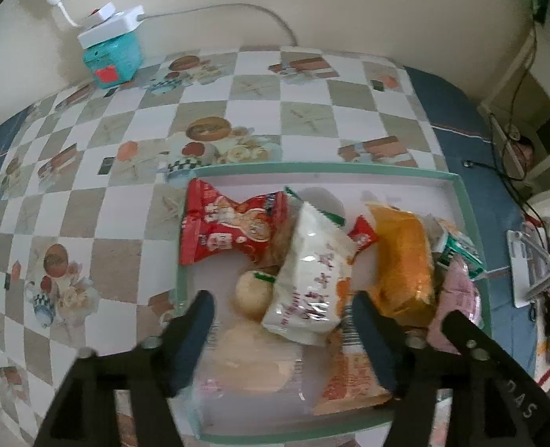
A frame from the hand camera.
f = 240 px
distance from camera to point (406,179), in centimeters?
Roughly 23.2 cm from the viewpoint.

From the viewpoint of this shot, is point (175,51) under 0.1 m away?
no

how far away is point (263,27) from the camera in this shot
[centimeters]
Depth: 30.2 cm.

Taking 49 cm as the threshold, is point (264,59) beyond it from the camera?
no

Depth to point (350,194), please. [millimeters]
The depth is 232 mm.

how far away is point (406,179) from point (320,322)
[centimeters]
It comes to 18.1 cm.

